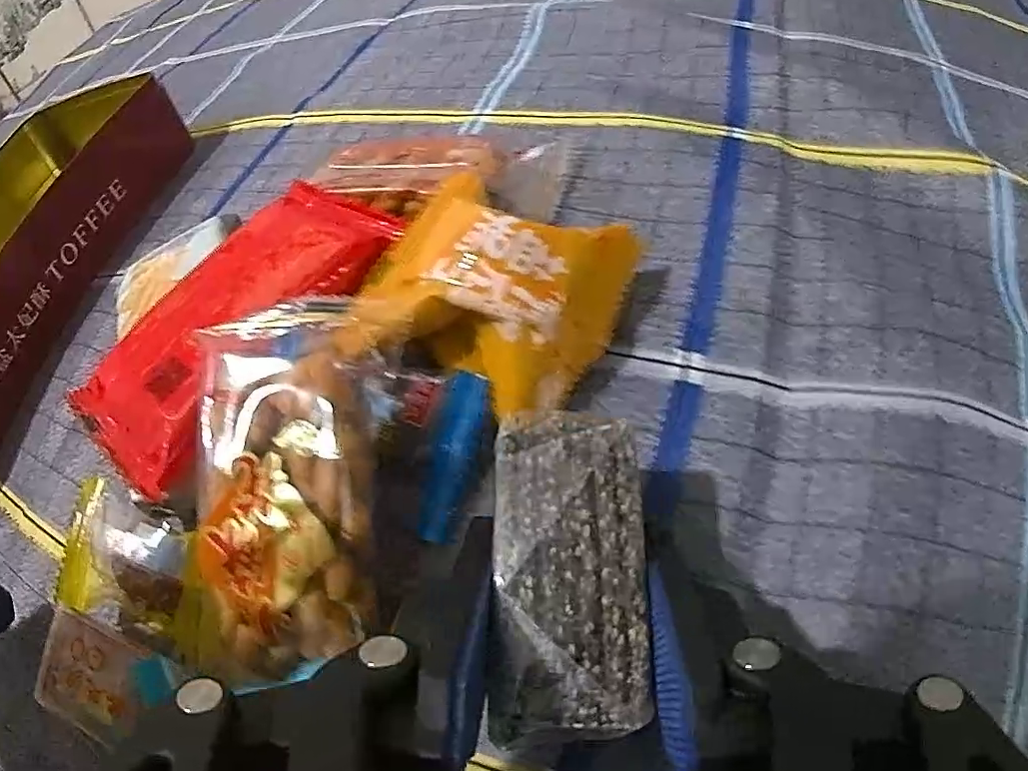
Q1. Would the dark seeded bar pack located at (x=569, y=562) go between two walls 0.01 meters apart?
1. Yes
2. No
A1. 2

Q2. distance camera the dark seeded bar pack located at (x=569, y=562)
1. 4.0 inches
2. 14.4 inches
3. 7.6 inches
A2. 1

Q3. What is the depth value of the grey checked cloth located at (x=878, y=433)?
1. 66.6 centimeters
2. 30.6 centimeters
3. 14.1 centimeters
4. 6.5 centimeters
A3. 3

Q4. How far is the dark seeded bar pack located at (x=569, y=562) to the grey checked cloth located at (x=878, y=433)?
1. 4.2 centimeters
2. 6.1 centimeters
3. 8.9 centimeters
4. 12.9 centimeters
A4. 3

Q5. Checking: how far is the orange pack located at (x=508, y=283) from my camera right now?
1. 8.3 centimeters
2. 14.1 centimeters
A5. 2

